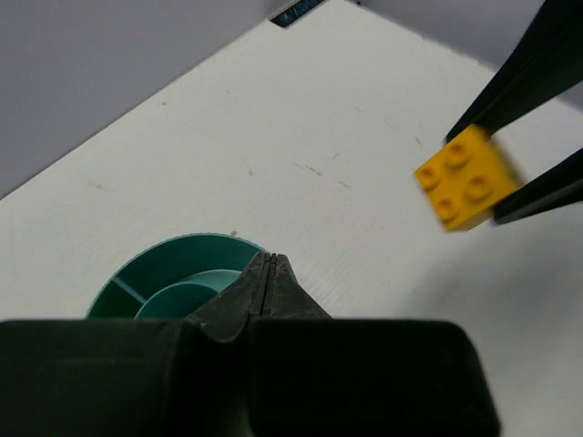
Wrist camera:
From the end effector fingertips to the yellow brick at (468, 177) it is 0.087 meters.
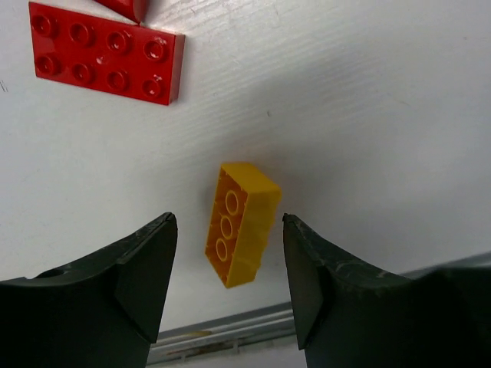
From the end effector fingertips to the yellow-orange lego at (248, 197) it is 0.016 meters.
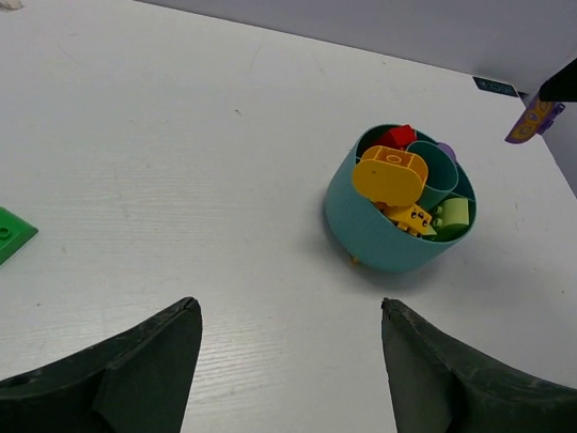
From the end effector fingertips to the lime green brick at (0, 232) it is 0.301 meters.
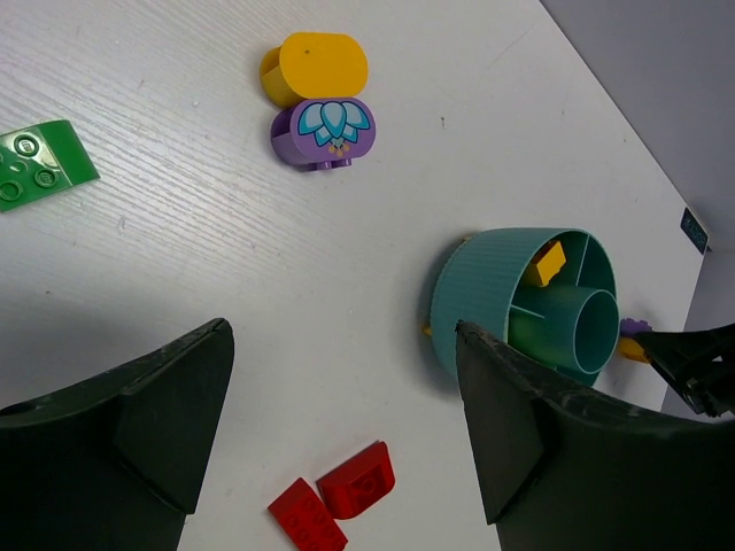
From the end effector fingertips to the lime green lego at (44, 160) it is 0.179 meters.
